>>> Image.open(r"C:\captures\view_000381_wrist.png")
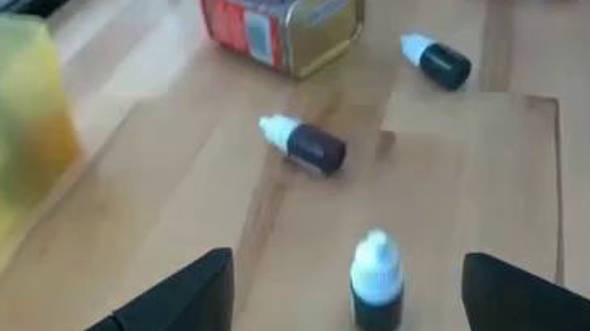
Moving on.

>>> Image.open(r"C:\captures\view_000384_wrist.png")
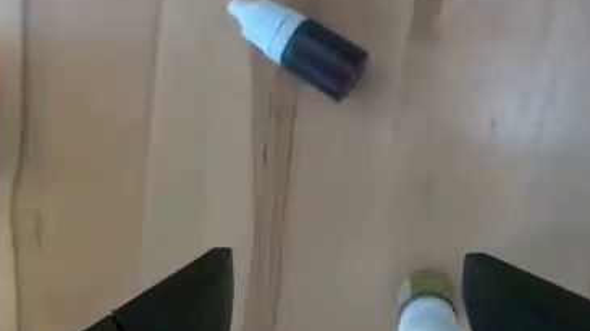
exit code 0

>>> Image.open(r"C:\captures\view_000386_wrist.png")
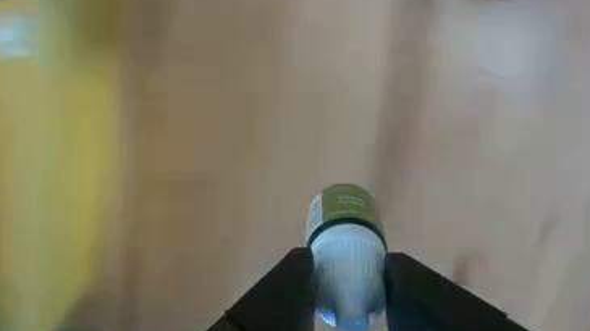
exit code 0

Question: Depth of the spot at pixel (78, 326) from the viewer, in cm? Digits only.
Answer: 24.5

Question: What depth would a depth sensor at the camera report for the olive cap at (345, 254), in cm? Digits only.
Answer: 10.9

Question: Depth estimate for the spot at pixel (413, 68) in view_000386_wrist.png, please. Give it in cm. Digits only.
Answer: 20.1

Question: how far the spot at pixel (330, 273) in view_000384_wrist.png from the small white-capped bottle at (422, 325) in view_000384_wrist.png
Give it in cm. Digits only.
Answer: 4.7

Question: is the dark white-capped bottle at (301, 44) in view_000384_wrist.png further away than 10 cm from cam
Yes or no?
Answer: yes

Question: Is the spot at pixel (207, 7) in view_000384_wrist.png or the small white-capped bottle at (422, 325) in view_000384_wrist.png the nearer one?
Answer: small white-capped bottle at (422, 325) in view_000384_wrist.png

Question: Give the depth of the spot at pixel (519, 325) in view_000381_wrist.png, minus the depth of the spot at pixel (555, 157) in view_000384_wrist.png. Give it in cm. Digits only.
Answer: -8.8

